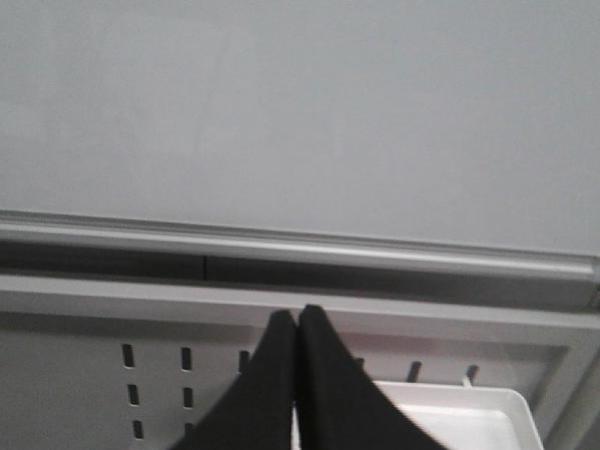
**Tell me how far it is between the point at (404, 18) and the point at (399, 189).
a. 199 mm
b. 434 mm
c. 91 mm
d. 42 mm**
c

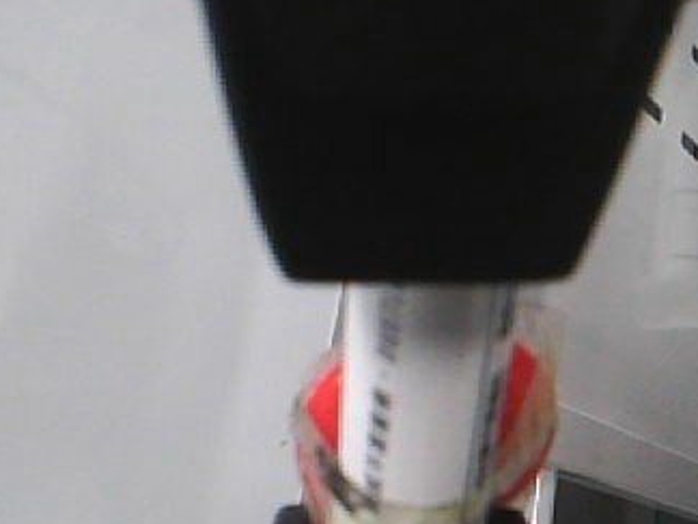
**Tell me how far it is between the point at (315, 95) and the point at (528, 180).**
14 mm

